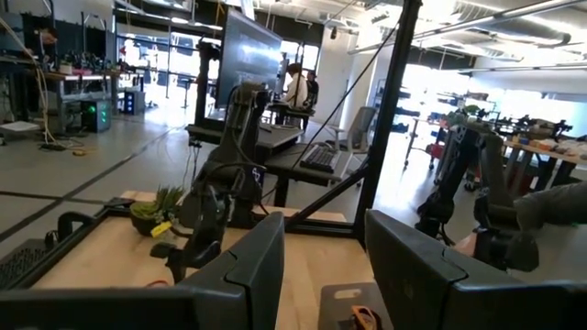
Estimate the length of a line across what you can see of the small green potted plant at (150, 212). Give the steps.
Actual span ≈ 14.2 cm
Edges: (133, 225), (182, 191)
Span in the image = √((182 - 133)² + (225 - 191)²) = 60 px
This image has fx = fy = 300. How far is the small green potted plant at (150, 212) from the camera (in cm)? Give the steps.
Distance = focal length × actual span / span in the image = 300 × 14.2 / 60 = 71.0 cm
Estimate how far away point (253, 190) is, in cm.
85.3
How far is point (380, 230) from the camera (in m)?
0.090
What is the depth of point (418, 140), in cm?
518.9
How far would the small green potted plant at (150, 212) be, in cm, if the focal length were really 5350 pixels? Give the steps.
Distance = focal length × actual span / span in the image = 5350 × 14.2 / 60 = 1266.2 cm
